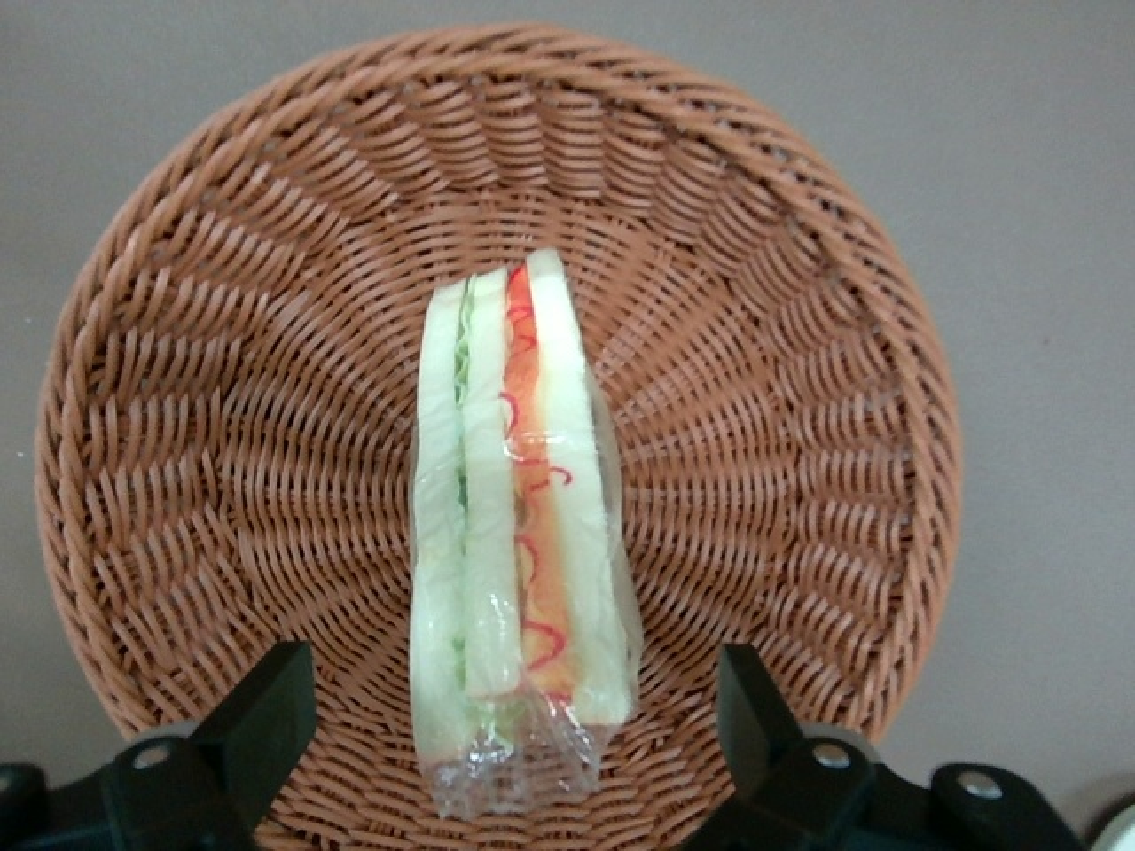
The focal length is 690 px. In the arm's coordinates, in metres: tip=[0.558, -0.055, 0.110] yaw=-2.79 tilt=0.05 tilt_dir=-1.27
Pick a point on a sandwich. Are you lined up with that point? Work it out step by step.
Sandwich: at (518, 550)
Going straight down, the gripper lands at: (521, 654)
Error right in the picture ≈ -0.001 m
Error up in the picture ≈ 0.025 m
Picture right, in the arm's axes = (cos(yaw), sin(yaw)) = (cos(-2.79), sin(-2.79)) = (-0.939, -0.344)
Picture up, in the arm's axes = (-sin(yaw), cos(yaw)) = (0.344, -0.939)
Move = error right × picture right + error up × picture up = -0.001 × (-0.939, -0.344) + 0.025 × (0.344, -0.939) = (0.010, -0.023) m
New position = tip + move = (0.558, -0.055) + (0.010, -0.023) = (0.568, -0.078) m
Length of the move = √(0.010² + (-0.023)²) = 0.025 m
Lined up (within 0.02 m)? 0.025 ≥ 0.02, so no
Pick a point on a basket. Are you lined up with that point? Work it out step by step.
Basket: at (180, 444)
Going straight down, the gripper lands at: (521, 654)
Error right in the picture ≈ -0.128 m
Error up in the picture ≈ 0.041 m
Picture right, in the arm's axes = (cos(yaw), sin(yaw)) = (cos(-2.79), sin(-2.79)) = (-0.939, -0.344)
Picture up, in the arm's axes = (-sin(yaw), cos(yaw)) = (0.344, -0.939)
Move = error right × picture right + error up × picture up = -0.128 × (-0.939, -0.344) + 0.041 × (0.344, -0.939) = (0.134, 0.006) m
New position = tip + move = (0.558, -0.055) + (0.134, 0.006) = (0.692, -0.049) m
Length of the move = √(0.134² + 0.006²) = 0.134 m
Lined up (within 0.02 m)? 0.134 ≥ 0.02, so no
